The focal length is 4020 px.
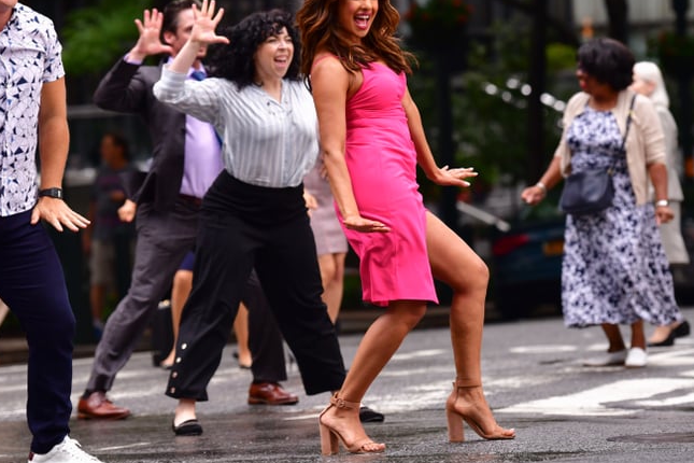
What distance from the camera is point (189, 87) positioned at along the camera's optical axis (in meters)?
16.1

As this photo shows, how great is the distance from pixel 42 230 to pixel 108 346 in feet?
17.8

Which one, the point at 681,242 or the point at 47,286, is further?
the point at 681,242

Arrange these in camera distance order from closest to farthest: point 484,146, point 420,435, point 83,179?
1. point 420,435
2. point 83,179
3. point 484,146

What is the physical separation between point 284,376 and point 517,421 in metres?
3.29

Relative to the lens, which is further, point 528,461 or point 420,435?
point 420,435

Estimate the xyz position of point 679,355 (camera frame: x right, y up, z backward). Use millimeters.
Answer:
(1918, -717, -23209)

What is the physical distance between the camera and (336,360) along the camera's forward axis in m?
16.1

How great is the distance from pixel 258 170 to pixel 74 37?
155 ft

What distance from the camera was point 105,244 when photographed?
36.4 m

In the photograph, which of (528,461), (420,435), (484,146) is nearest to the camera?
(528,461)

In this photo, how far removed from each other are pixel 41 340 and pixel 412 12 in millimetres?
31243

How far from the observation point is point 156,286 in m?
19.5

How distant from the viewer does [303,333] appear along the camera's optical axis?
16132 mm

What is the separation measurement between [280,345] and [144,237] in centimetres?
89

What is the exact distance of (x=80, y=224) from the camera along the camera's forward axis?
13.8 m

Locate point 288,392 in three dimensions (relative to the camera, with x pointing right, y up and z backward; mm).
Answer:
(-298, -824, -20624)

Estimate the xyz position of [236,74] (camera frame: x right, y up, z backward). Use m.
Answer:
(-0.46, 0.64, -16.55)

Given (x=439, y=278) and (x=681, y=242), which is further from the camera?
(x=681, y=242)

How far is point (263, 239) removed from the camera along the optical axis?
53.7 ft

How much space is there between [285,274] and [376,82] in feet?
6.88

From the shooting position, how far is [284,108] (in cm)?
1655

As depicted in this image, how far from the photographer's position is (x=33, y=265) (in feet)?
45.3
